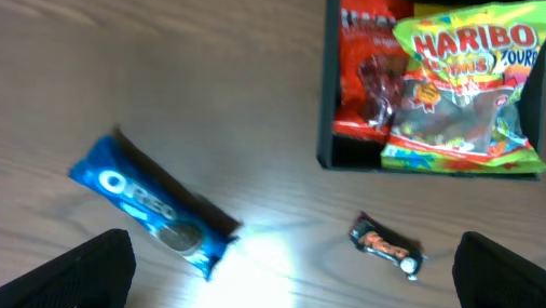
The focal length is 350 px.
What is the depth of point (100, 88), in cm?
39.0
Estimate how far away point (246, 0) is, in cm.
38.7
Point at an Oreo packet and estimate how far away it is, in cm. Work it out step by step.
Position in the image: (107, 171)
Edges: (87, 154), (222, 255)
Span in pixels = sqrt((222 - 87)^2 + (255 - 154)^2) = 169 px
Actual span ≈ 17.7 cm
Distance from the camera = focal length * actual span / span in pixels = 350 * 17.7 / 169 = 36.7 cm
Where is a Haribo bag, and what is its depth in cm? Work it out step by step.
Position in the image: (474, 45)
Edges: (465, 171), (481, 5)
Span in pixels = sqrt((481 - 465)^2 + (171 - 5)^2) = 167 px
Actual span ≈ 14.7 cm
Distance from the camera = focal length * actual span / span in pixels = 350 * 14.7 / 167 = 30.8 cm
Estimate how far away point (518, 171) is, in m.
0.311
